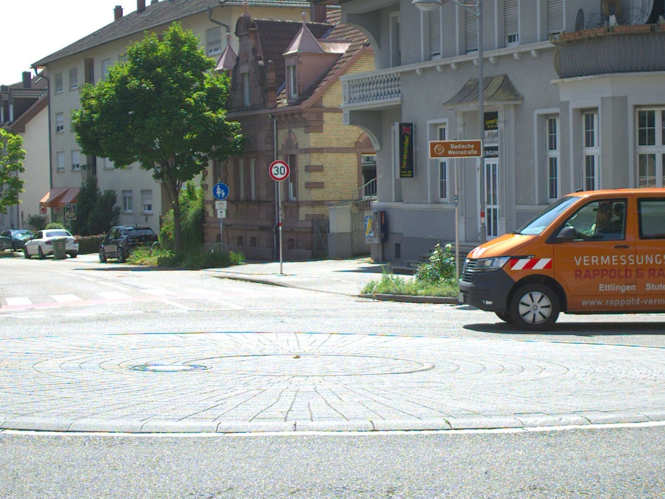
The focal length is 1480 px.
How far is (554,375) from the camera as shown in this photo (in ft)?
44.7

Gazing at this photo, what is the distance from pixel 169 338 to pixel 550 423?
29.0 feet

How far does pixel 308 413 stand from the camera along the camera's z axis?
398 inches

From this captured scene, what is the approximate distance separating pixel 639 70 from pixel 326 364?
1983 centimetres

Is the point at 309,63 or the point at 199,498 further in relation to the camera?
the point at 309,63

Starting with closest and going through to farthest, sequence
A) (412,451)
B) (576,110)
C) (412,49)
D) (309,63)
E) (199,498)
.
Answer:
(199,498) < (412,451) < (576,110) < (412,49) < (309,63)

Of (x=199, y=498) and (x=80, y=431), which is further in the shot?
(x=80, y=431)

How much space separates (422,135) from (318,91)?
12.4 m

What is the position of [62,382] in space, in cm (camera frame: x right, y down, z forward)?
(-230, 112, 1256)

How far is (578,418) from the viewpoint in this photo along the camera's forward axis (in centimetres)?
1001

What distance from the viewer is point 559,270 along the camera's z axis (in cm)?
1995

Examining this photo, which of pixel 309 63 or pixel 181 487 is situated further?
pixel 309 63

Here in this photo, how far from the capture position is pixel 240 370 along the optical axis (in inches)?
539

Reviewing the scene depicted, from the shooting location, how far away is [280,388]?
12.0 metres

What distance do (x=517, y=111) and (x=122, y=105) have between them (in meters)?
21.5

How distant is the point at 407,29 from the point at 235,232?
57.5ft

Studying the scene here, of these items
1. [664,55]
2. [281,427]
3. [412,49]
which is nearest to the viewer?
[281,427]

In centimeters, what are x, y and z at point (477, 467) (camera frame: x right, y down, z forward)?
(81, 120, 818)

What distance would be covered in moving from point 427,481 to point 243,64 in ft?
177

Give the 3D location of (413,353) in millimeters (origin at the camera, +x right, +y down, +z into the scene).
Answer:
(873, 1115, 15898)

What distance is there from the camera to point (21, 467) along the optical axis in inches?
327

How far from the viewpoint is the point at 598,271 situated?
1994 centimetres

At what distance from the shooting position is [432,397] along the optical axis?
1137 centimetres
